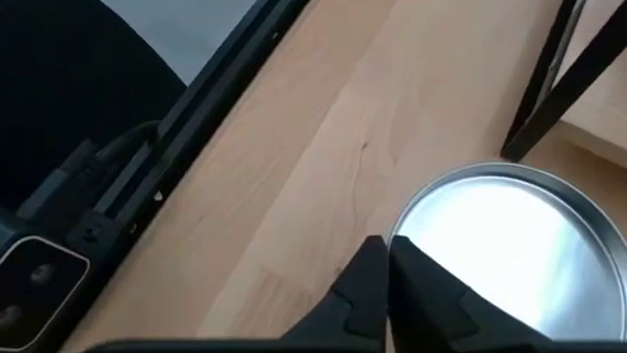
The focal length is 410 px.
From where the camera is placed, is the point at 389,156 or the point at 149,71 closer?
the point at 389,156

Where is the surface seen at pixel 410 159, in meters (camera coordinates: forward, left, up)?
(0.213, -0.051, 0.009)

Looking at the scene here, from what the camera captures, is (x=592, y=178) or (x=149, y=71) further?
(x=149, y=71)

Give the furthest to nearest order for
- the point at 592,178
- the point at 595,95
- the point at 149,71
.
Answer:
the point at 149,71 → the point at 592,178 → the point at 595,95

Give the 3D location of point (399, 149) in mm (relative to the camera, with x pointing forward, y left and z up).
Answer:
(215, -46, 14)

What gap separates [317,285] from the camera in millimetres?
190

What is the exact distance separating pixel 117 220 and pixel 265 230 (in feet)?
0.225

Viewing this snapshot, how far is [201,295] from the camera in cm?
19.1

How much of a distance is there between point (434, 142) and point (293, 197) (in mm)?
81

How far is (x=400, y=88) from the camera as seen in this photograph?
0.230 meters

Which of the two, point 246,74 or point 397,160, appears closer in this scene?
point 397,160

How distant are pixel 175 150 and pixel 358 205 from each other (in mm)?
96

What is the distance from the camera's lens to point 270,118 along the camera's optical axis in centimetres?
22.5

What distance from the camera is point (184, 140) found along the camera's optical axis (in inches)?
8.46

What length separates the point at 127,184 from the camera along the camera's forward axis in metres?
0.202

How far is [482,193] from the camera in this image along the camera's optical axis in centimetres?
11.1

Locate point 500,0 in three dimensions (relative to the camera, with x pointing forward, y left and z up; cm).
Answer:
(25.2, -11.9, 11.1)

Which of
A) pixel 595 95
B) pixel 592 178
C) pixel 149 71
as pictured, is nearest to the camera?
pixel 595 95

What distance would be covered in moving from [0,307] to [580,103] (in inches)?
9.69

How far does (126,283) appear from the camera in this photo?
0.638 feet

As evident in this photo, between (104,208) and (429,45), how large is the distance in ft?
0.638

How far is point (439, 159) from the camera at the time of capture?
0.697 ft

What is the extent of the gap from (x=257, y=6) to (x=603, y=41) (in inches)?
7.08
